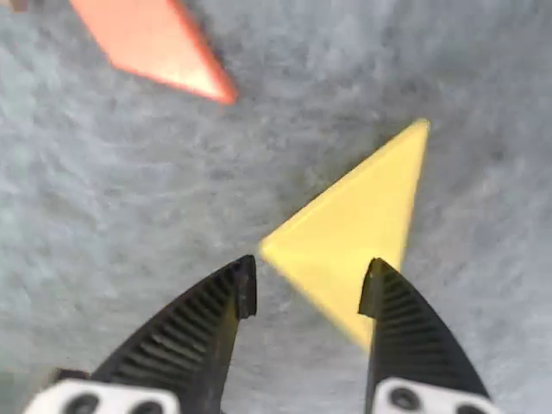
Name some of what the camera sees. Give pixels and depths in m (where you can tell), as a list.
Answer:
- orange parallelogram (151, 44): 0.116 m
- yellow triangle (362, 224)

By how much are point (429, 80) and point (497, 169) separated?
41 millimetres

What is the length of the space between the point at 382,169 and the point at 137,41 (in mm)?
85

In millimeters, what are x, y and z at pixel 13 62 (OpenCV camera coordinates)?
(-80, -43, 122)

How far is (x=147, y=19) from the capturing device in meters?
0.113

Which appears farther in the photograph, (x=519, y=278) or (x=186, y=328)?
(x=519, y=278)

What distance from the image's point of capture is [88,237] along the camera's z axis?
0.148 meters

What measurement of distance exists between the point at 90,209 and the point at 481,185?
0.140 meters

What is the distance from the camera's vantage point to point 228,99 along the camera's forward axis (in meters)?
0.123

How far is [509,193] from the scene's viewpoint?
14.1 cm

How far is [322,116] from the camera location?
0.423 ft

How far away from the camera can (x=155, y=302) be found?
161 mm

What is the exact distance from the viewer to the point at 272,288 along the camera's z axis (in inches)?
6.19

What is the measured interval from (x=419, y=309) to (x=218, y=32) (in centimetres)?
9.7

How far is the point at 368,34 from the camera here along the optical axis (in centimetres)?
11.9

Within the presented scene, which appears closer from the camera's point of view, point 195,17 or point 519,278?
point 195,17

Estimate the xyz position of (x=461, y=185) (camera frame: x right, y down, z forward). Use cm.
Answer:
(6.7, -0.6, 13.9)

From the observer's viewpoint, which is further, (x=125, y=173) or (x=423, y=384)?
(x=125, y=173)
